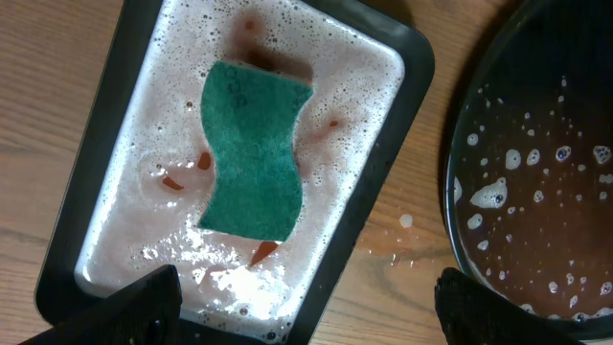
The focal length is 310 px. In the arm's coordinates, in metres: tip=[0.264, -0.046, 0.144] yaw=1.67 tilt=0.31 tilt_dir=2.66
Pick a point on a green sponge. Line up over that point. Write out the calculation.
Green sponge: at (254, 100)
Spot straight below the gripper: (275, 187)
Error right in the image ≈ -0.013 m
Error up in the image ≈ 0.059 m
Image right, in the arm's axes = (cos(yaw), sin(yaw)) = (cos(1.67), sin(1.67)) = (-0.099, 0.995)
Image up, in the arm's axes = (-sin(yaw), cos(yaw)) = (-0.995, -0.099)
Move = error right · image right + error up · image up = -0.013 · (-0.099, 0.995) + 0.059 · (-0.995, -0.099) = (-0.057, -0.019) m
Goal = tip + move = (0.264, -0.046) + (-0.057, -0.019) = (0.207, -0.065) m
Length of the move = √((-0.057)² + (-0.019)²) = 0.060 m
Lined up already (within 0.02 m)? 0.060 ≥ 0.02, so no
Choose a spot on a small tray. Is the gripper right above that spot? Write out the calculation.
Small tray: at (62, 300)
Spot straight below the gripper: (275, 187)
Error right in the image ≈ -0.147 m
Error up in the image ≈ -0.078 m
Image right, in the arm's axes = (cos(yaw), sin(yaw)) = (cos(1.67), sin(1.67)) = (-0.099, 0.995)
Image up, in the arm's axes = (-sin(yaw), cos(yaw)) = (-0.995, -0.099)
Move = error right · image right + error up · image up = -0.147 · (-0.099, 0.995) + (-0.078) · (-0.995, -0.099) = (0.092, -0.139) m
Goal = tip + move = (0.264, -0.046) + (0.092, -0.139) = (0.356, -0.185) m
Length of the move = √(0.092² + (-0.139)²) = 0.167 m
Lined up (within 0.02 m)? 0.167 ≥ 0.02, so no
